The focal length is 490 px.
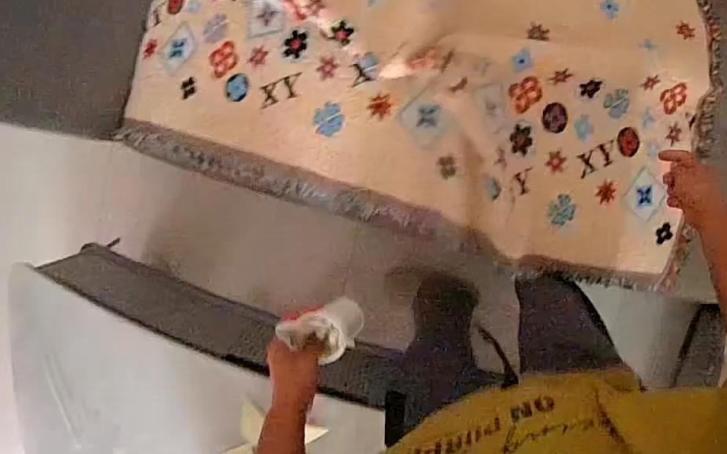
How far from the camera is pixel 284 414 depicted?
526 millimetres

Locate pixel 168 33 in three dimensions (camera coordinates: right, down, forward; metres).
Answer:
(-0.410, -0.366, 0.874)

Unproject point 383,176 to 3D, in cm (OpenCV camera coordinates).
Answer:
(3.6, -8.7, 85.0)

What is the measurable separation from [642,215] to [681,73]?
28.4cm

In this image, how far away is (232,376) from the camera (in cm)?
85.4

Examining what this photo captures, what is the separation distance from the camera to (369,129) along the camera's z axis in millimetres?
830

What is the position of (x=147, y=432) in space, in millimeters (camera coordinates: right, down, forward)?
(-468, 442, 892)

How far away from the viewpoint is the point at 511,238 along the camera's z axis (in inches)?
33.14

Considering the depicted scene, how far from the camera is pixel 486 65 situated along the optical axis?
0.723 meters

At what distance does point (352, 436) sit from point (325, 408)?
73 millimetres

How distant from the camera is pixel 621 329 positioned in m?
1.273

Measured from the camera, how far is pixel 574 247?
0.841 meters

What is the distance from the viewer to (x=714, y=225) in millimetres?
431

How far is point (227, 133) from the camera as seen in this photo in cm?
88.7
